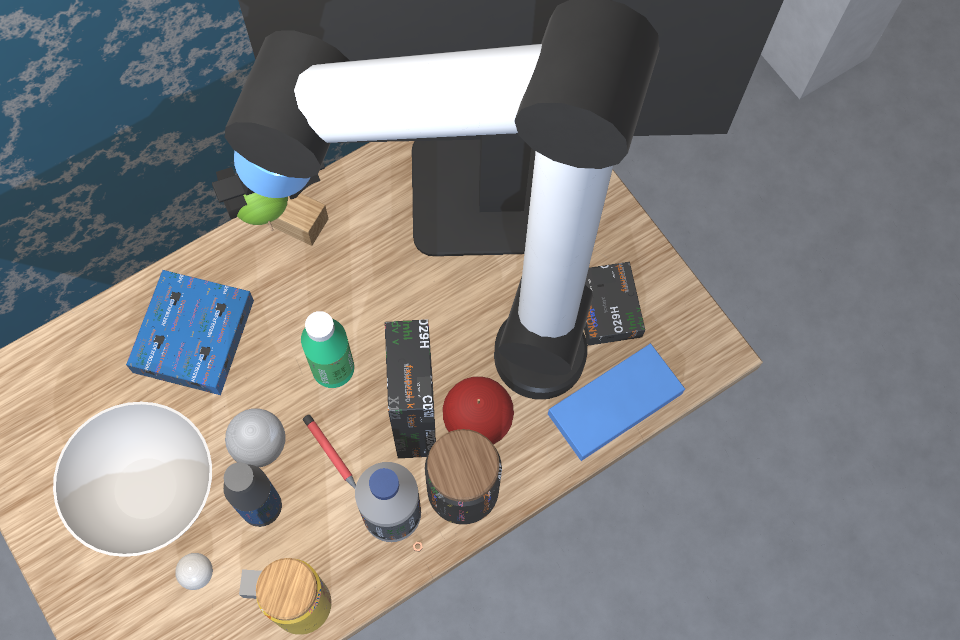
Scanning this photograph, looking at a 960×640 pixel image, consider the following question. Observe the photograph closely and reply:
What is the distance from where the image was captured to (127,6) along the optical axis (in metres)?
1.448

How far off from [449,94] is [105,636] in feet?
2.495

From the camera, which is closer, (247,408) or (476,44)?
(476,44)

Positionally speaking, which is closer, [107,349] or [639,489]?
[107,349]

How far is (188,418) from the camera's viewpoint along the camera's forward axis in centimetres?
136.2

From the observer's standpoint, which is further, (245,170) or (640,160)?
(640,160)

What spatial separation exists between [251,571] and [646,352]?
0.511 meters

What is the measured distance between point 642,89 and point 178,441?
0.747 meters

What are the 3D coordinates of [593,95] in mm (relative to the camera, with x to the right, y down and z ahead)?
(76, -151, 788)

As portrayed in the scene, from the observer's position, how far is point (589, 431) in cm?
134.0

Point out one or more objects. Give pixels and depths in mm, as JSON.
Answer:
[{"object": "bottle", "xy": [327, 350], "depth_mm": 1272}, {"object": "box", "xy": [615, 401], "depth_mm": 1353}]

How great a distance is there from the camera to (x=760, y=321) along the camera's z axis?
7.798ft

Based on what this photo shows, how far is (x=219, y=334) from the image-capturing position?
53.75 inches

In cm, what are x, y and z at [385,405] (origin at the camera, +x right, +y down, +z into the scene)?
(-11.0, 10.0, 137.1)

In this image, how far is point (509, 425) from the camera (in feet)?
4.323

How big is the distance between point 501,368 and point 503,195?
0.697 feet

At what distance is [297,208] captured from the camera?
141.4cm

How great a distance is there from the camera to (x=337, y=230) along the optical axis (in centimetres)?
144.9
